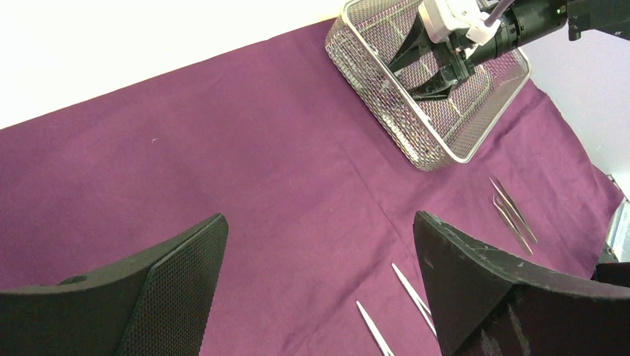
Query: Camera distance of point (x=89, y=188)?
a: 266 mm
b: 997 mm
c: 642 mm
d: 414 mm
Result: a: 266 mm
Query: I'd like to know the distance between point (x=203, y=325) and point (x=113, y=171).
a: 426 mm
b: 824 mm
c: 220 mm
Result: c: 220 mm
Query: From the camera, how far is point (x=169, y=99)?
a: 321 mm
b: 103 mm
c: 182 mm
d: 58 mm
Result: a: 321 mm
Query: I wonder if point (x=113, y=171) is further away from the camera than point (x=440, y=83).
a: Yes
b: No
Result: b: No
Query: distance camera point (x=244, y=104)
a: 502 mm
b: 704 mm
c: 256 mm
d: 358 mm
Result: d: 358 mm
